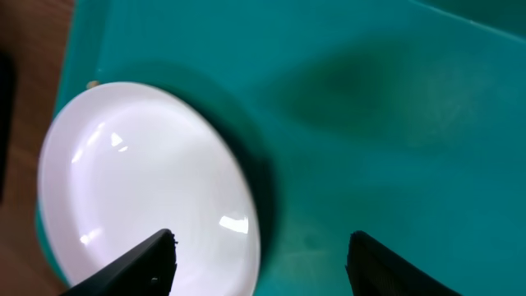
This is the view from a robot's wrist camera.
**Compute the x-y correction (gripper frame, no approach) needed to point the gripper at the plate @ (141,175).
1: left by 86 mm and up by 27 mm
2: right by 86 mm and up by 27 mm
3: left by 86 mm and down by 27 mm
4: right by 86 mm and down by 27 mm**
3

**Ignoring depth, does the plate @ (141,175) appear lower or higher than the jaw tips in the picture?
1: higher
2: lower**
1

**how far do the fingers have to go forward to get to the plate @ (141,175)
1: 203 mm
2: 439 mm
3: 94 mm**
3

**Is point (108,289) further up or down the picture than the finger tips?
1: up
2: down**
2

